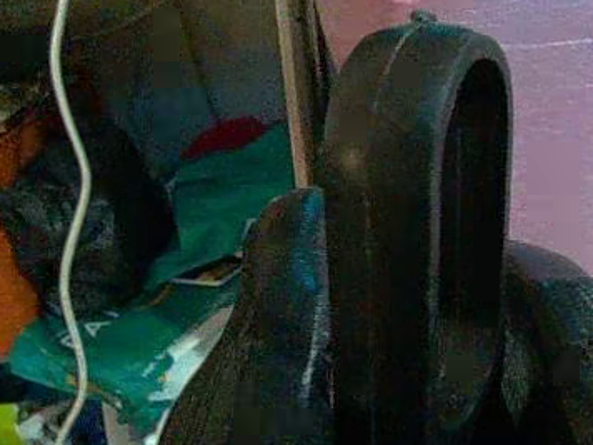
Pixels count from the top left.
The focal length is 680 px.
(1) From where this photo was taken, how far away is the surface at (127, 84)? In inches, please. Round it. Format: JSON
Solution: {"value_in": 36}
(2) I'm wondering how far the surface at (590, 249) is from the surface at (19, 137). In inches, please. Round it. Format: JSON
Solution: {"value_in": 22}
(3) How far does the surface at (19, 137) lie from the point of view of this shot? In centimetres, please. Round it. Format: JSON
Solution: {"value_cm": 69}
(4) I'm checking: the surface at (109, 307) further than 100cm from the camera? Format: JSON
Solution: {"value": false}
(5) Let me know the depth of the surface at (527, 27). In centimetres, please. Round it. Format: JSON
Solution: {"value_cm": 28}
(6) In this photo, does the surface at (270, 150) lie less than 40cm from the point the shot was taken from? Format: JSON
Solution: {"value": false}
